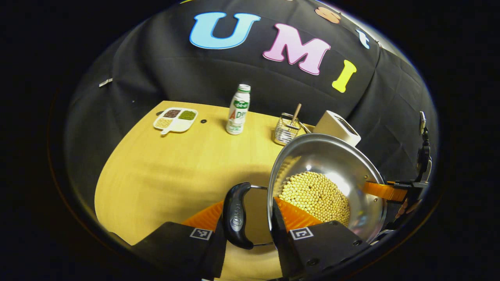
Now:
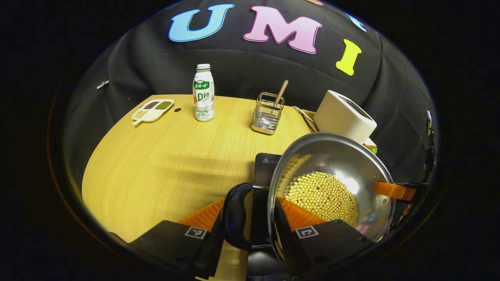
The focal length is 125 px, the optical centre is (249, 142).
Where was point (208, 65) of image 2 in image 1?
[248, 88]
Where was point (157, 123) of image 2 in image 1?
[187, 134]
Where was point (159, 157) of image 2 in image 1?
[209, 168]
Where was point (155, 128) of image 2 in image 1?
[186, 139]
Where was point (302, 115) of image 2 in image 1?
[304, 129]
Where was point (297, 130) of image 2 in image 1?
hidden
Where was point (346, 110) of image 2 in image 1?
[338, 127]
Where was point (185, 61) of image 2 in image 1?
[204, 69]
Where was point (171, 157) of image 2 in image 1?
[221, 167]
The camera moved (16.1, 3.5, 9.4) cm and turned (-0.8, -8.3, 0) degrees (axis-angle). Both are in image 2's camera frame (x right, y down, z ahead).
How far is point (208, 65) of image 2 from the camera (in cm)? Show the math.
Match in image 1: (248, 88)
Lens distortion: too large to triangulate
Depth ≈ 26.1 cm
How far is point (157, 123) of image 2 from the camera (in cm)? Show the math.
Match in image 1: (187, 134)
Lens distortion: too large to triangulate
Depth ≈ 34.3 cm
